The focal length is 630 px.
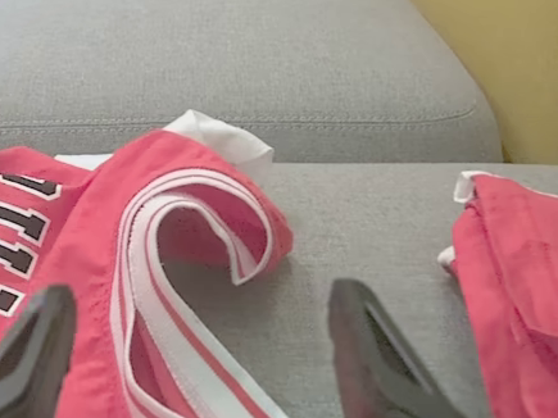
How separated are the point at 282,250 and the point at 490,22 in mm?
515

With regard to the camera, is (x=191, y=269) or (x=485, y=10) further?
(x=485, y=10)

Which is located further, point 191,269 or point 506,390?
point 191,269

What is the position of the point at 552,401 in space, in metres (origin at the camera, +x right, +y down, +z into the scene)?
(0.074, 0.053, 0.180)

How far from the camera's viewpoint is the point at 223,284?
26.5cm

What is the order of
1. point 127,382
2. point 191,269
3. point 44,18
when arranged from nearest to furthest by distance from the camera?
point 127,382 < point 191,269 < point 44,18

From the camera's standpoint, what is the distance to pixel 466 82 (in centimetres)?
59.8

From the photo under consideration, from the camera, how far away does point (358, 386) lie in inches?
3.55

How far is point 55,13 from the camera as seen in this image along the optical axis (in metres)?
0.658

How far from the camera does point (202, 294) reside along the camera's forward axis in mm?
257

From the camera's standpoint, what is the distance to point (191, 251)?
0.244 m

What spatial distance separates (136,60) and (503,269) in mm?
432

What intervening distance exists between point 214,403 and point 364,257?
0.124 metres

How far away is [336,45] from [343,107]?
98 millimetres

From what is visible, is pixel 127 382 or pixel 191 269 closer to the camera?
pixel 127 382

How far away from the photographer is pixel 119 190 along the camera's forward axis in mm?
244

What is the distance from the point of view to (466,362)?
23.8cm

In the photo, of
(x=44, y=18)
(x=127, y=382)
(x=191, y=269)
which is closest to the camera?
(x=127, y=382)

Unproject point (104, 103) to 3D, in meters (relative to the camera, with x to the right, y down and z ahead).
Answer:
(-0.147, -0.089, 0.525)

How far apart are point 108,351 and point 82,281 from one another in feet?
0.103

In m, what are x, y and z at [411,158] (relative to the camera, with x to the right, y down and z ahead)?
(0.106, -0.041, 0.540)

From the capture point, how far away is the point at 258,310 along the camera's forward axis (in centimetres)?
25.2

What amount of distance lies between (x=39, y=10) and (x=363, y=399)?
0.691 metres
